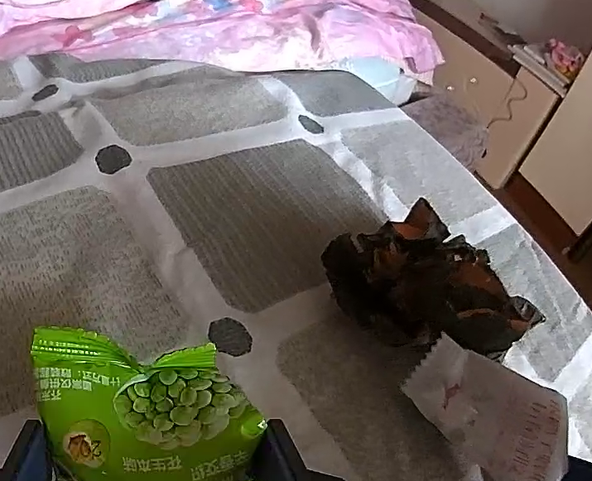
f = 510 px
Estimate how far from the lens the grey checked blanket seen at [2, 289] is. Depth: 16.1 cm.
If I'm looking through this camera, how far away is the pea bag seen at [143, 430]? It's about 10.5 cm away.
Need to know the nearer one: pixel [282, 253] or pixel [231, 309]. pixel [231, 309]
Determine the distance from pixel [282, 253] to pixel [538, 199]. Approximately 151.9 cm.
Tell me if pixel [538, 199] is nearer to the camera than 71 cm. no
